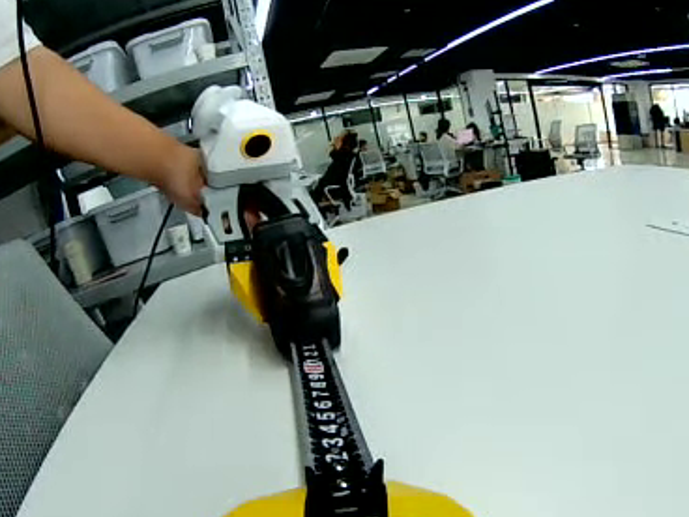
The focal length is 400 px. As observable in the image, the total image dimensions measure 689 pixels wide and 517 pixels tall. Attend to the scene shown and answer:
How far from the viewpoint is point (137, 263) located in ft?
3.968

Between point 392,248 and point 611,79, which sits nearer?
point 392,248

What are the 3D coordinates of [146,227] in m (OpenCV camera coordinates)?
(-0.680, -0.120, 1.250)

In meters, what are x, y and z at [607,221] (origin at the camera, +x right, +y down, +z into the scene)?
(0.308, -0.051, 0.392)

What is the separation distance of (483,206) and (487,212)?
5.5cm

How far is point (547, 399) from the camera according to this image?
0.151m

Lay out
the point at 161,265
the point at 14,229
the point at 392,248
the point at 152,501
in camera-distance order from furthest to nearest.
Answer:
the point at 14,229
the point at 161,265
the point at 392,248
the point at 152,501

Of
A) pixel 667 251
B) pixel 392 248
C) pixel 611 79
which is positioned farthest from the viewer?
pixel 611 79

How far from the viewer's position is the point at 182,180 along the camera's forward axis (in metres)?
0.348

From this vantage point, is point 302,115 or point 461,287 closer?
point 461,287

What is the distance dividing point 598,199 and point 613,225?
178 mm

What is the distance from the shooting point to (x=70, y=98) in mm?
302

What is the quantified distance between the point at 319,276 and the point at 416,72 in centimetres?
621.6

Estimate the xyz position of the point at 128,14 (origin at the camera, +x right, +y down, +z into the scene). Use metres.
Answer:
(-0.920, -1.085, 1.286)

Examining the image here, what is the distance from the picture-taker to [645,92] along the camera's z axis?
4653 millimetres

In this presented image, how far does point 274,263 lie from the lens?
0.244 metres

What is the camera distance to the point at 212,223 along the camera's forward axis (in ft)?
1.012

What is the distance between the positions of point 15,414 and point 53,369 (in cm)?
7.1

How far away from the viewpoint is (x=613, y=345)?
173mm

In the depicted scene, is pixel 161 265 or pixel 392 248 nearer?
pixel 392 248

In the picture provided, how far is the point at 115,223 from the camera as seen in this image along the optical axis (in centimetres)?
122.3

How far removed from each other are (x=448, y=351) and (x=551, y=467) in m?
0.104

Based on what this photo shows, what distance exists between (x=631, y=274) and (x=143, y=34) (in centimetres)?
201.2
